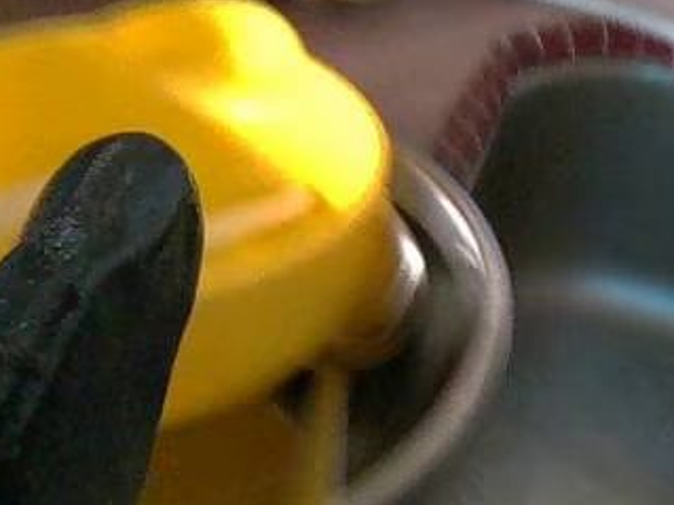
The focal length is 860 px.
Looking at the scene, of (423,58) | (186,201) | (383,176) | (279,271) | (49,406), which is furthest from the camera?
(423,58)

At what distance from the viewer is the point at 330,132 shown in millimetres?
206

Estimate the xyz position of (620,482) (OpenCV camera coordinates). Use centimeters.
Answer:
(13.0, 10.5, 39.1)

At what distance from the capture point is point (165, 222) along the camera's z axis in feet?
0.288

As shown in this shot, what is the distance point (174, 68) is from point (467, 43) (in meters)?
0.172

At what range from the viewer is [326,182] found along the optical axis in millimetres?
207

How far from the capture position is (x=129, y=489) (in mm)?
85

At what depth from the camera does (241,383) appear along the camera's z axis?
0.167 metres

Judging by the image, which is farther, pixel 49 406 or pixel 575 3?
pixel 575 3

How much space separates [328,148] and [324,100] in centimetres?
1.3

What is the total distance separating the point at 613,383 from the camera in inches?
16.73

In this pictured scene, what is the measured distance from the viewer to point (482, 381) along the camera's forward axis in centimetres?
17.4

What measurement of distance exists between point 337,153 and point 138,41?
0.216 feet

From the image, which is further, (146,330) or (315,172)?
(315,172)

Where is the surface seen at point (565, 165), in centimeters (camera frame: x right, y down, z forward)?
(10.9, -4.1, 40.0)

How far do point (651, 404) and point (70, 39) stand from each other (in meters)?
0.329

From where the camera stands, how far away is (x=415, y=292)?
0.201 metres

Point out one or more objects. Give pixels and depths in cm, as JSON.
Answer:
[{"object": "metal dish", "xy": [459, 318], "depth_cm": 19.4}]
